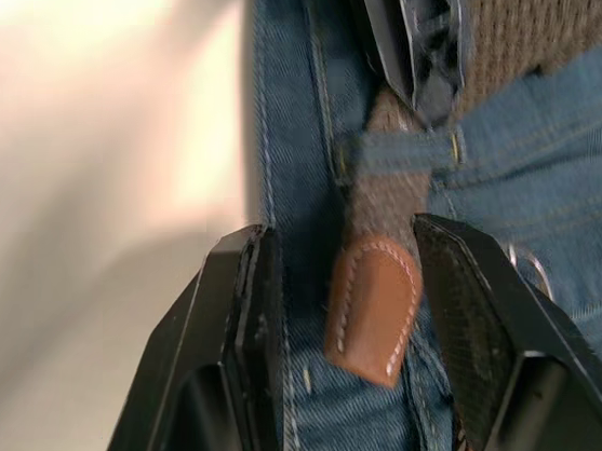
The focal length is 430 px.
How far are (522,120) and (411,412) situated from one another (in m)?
0.110

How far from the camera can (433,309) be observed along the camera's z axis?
9.1 centimetres

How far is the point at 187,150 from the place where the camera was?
0.371 ft

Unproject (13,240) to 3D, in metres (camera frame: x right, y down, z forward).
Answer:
(-0.065, 0.003, 0.096)

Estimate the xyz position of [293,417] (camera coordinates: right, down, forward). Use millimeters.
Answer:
(-2, 48, 108)

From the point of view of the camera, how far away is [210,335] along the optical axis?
6.2 cm

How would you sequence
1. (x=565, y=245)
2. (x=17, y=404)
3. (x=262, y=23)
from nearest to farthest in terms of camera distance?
(x=17, y=404)
(x=262, y=23)
(x=565, y=245)

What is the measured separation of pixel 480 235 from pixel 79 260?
0.290 ft

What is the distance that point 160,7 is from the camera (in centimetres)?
11.6

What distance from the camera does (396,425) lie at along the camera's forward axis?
4.57 inches

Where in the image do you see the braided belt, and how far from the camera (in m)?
(375, 216), 0.109 m

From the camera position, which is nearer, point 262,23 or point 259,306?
point 259,306

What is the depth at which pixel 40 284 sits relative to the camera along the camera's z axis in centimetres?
9.7

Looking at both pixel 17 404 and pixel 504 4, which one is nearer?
pixel 17 404

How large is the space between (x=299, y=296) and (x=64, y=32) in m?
0.090

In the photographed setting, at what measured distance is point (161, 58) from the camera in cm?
11.4

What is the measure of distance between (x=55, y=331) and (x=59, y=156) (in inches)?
1.61

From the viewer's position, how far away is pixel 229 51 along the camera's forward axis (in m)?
0.122
